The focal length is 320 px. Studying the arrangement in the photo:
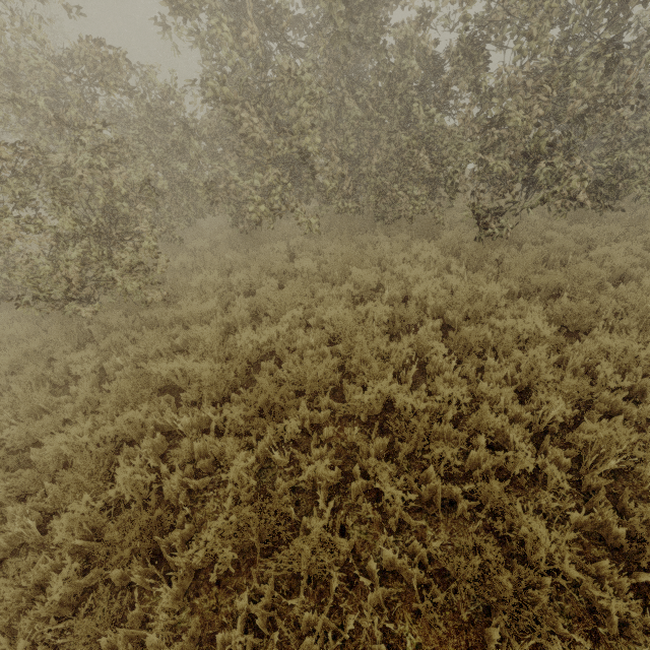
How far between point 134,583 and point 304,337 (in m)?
3.78

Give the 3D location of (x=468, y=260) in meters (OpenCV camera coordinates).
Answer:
(3.42, -1.54, 7.74)

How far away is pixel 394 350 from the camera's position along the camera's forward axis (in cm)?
523

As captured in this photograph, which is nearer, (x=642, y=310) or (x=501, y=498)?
(x=501, y=498)

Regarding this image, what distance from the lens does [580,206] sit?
701 cm

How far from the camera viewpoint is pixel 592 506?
346cm

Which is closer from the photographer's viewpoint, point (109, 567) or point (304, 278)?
point (109, 567)

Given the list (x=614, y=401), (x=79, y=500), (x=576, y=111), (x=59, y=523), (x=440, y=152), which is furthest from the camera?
(x=440, y=152)

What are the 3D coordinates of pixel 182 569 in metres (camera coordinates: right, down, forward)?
(-1.41, 2.42, 3.22)

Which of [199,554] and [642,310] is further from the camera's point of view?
[642,310]

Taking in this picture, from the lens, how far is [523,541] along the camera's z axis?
11.1 feet

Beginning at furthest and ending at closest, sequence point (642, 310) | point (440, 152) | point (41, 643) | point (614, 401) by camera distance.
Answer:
point (440, 152)
point (642, 310)
point (614, 401)
point (41, 643)

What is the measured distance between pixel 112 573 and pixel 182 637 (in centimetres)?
117

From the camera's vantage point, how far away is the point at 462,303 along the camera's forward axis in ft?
20.3

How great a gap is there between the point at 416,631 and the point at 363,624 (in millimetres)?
479

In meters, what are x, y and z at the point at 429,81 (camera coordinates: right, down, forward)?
(2.33, -5.44, 7.27)

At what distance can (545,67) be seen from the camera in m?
6.97

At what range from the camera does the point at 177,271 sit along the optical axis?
28.6ft

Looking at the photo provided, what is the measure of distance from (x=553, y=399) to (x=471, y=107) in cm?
625

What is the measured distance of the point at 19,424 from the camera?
4973mm

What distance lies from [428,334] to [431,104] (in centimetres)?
542

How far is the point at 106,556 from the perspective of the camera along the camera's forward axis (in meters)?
3.60

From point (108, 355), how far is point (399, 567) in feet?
19.5
